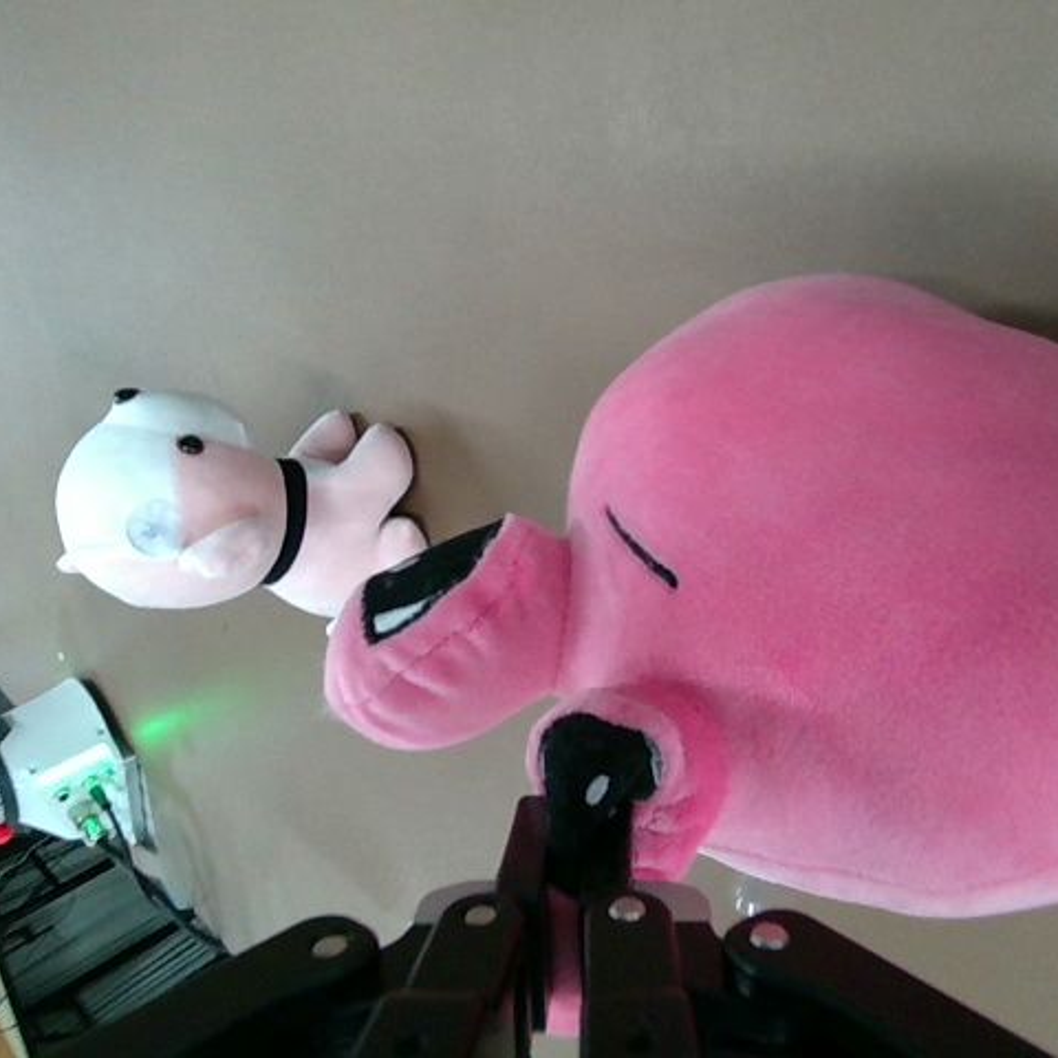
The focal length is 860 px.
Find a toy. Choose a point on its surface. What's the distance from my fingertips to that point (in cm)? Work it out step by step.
Where the fingertips would meet: pixel (575, 843), depth ≈ 16.4 cm
Toy: pixel (955, 596), depth ≈ 18.2 cm
Forward = object depth − fingertip depth = 18.2 − 16.4 = 1.8 cm
Right of the fingertips ≈ 8.0 cm
Down from the fingertips ≈ -4.6 cm
Total distance = √(forward² + right² + down²) = √(1.8² + 8.0² + (-4.6)²) = 9.4 cm
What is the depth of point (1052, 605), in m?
0.178
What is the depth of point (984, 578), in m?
0.182
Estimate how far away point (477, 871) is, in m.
0.595
